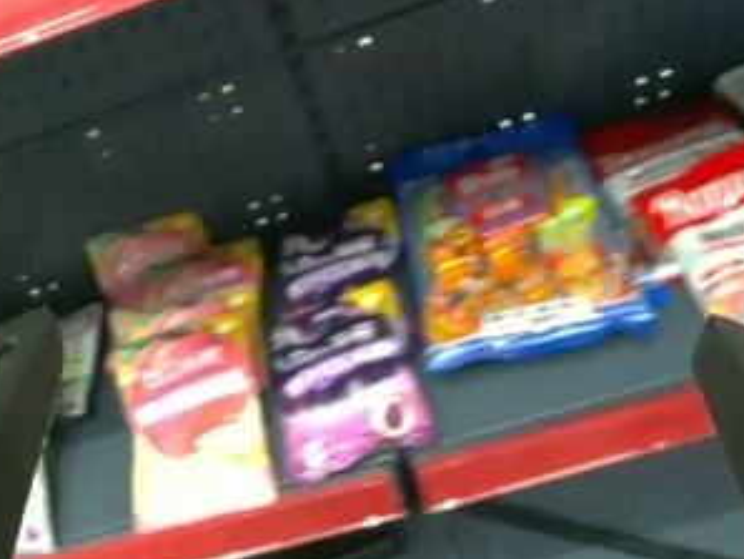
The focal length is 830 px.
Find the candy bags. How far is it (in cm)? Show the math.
Pixel: (349, 359)
Edges: (269, 357), (417, 329)
Span in the image = √((417 - 269)² + (357 - 329)²) = 151 px
Physical span ≈ 11.8 cm
Depth = focal length · physical span / span in the image = 830 · 11.8 / 151 = 64.9 cm
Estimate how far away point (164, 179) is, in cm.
70.6
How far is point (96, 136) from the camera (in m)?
0.670
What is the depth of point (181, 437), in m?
0.626
